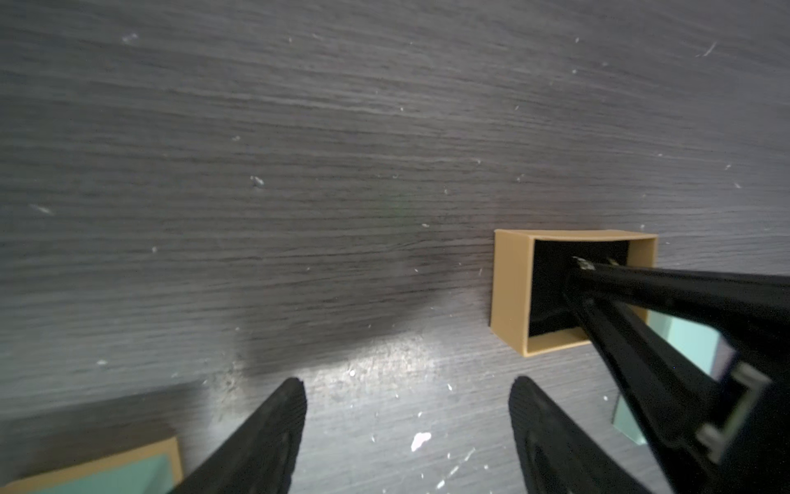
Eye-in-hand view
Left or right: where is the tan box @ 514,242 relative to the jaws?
right

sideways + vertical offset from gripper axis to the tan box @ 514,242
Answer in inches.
right 2.0, up 1.2

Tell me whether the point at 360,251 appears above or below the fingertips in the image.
above

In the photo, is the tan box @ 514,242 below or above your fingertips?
above

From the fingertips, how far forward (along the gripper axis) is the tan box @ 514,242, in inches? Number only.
1.8

